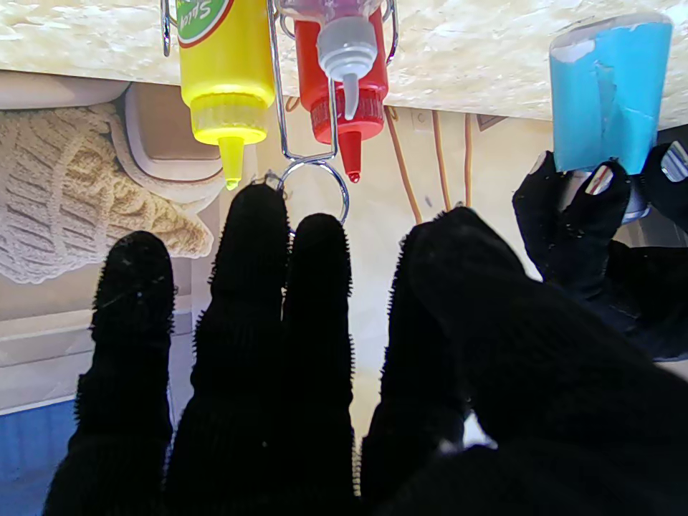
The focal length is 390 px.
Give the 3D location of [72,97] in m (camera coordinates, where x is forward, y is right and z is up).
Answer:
(0.373, -0.277, 0.164)

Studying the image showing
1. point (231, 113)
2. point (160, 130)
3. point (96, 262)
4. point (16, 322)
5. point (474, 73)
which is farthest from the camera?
point (474, 73)

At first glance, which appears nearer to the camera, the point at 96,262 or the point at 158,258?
the point at 158,258

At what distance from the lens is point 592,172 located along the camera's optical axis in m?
0.190

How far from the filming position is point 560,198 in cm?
21.0

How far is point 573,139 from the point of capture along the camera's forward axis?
19.9 cm

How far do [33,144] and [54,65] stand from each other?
0.080 m

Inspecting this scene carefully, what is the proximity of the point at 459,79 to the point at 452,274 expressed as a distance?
0.519 meters

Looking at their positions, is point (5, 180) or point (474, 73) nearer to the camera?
point (5, 180)

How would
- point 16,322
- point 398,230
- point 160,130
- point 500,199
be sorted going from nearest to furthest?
point 16,322 < point 160,130 < point 398,230 < point 500,199

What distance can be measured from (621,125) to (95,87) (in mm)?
451

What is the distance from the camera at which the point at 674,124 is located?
34.74 inches

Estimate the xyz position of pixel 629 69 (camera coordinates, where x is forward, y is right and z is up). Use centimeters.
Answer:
(17.3, 11.9, 7.9)

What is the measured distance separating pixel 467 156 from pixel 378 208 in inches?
8.34

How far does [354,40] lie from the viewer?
13.2 centimetres

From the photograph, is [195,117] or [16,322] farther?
[16,322]

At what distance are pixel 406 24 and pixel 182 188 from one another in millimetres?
278

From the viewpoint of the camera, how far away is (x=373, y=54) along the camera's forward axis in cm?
13.6

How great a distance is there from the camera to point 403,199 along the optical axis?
0.603 metres

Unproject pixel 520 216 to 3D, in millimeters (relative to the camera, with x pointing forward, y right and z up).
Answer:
(227, 97, 23)

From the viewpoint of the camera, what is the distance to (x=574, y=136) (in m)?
0.198

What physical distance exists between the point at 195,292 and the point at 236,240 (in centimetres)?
33.7

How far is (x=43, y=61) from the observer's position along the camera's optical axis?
342 millimetres
